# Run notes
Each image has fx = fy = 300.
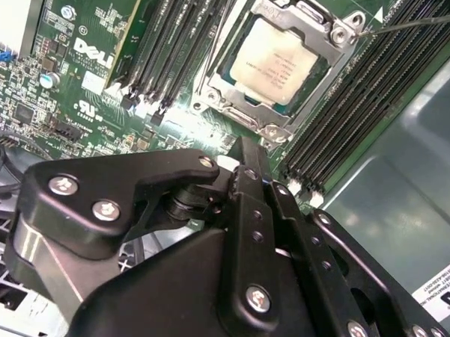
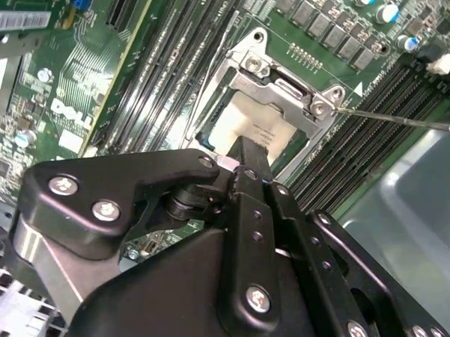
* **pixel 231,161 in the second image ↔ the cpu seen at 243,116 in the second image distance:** 45 millimeters.
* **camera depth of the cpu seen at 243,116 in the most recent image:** 177 millimeters.
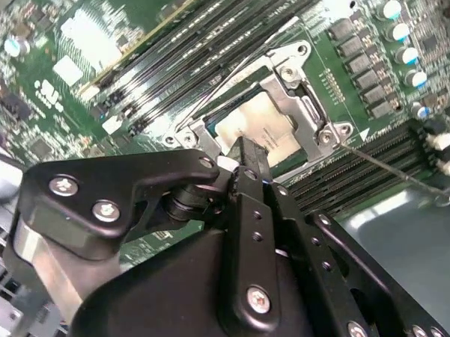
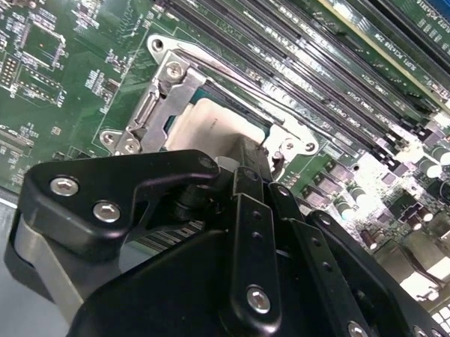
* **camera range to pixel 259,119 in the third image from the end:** 177 millimeters.
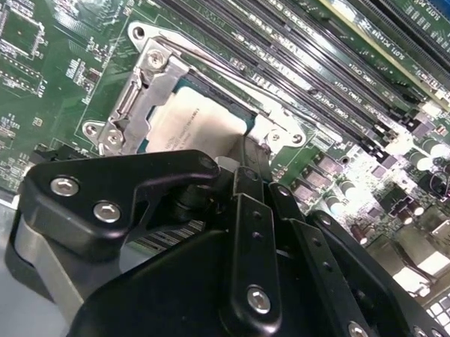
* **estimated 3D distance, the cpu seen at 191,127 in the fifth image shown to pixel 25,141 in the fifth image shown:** 94 millimeters.
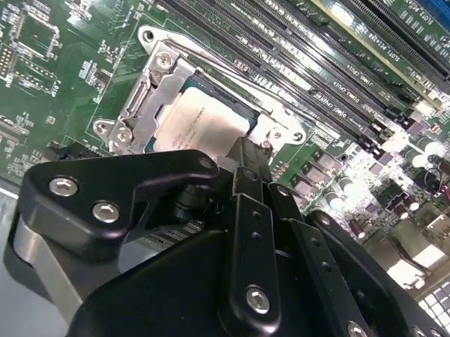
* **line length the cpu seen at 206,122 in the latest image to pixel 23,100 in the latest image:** 100 millimeters.
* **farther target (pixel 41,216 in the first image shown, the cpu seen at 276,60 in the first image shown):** The cpu seen at 276,60 in the first image shown.
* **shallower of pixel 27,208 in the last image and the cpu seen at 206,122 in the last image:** Pixel 27,208 in the last image.
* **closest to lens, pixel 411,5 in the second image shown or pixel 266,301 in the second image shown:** Pixel 266,301 in the second image shown.
